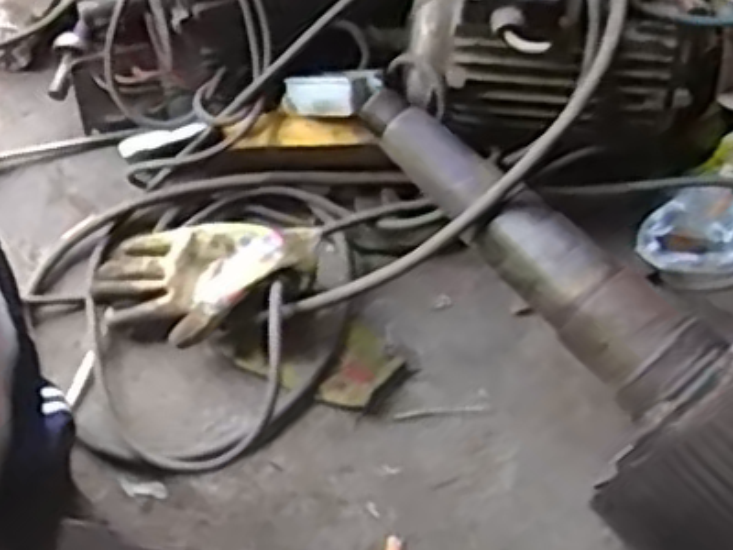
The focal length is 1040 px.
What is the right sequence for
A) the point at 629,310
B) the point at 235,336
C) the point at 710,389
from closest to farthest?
the point at 710,389, the point at 629,310, the point at 235,336

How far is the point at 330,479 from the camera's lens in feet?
3.026

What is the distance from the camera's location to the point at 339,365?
0.966 meters

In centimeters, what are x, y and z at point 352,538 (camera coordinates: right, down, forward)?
(-1.5, 22.5, 90.2)

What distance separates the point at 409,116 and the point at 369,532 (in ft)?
1.190

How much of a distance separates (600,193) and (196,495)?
0.468 meters

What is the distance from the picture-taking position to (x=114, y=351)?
955 mm

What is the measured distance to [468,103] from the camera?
96.0 cm

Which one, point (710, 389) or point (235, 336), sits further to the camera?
point (235, 336)

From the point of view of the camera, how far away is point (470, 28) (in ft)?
3.068

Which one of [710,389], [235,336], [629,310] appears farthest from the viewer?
[235,336]

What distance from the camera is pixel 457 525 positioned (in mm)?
919

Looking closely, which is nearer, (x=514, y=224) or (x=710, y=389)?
(x=710, y=389)

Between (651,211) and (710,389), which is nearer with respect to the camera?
(710,389)

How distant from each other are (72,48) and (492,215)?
46.1cm

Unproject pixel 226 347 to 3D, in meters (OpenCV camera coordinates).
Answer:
(-0.131, 0.067, 0.951)

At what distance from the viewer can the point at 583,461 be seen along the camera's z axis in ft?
3.067

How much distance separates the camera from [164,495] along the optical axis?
0.900 meters

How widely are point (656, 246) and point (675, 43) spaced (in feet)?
0.609

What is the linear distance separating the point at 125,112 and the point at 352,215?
0.792 feet

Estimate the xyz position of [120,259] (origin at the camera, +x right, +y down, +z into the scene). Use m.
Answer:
(-0.235, -0.015, 0.967)

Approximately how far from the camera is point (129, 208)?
0.997 m

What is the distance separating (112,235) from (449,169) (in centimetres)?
32.9
